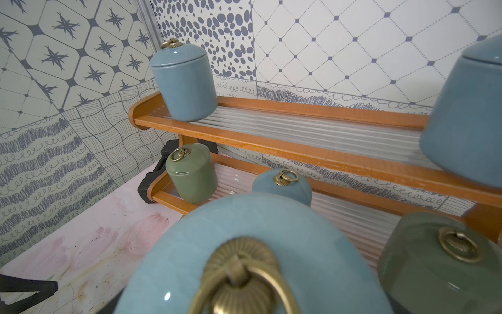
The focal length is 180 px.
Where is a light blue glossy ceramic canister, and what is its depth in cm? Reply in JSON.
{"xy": [180, 62], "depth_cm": 20.8}
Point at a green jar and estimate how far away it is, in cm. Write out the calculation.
Location: (189, 162)
Opposite edges: (172, 180), (214, 166)
Size in pixels = sqrt((214 - 172)**2 + (180 - 166)**2) = 44 px
True size ~ 7.0 cm
Depth = focal length * true size / size in pixels = 180 * 7.0 / 44 = 28.6 cm
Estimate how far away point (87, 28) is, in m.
0.466
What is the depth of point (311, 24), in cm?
30.9
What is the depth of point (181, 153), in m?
0.284
